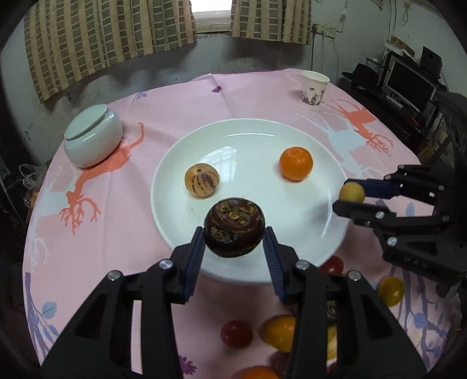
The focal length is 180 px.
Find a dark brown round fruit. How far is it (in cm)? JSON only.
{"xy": [234, 226], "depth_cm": 10.6}
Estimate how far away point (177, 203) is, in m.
0.22
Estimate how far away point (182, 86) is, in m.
0.45
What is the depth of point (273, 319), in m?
0.14
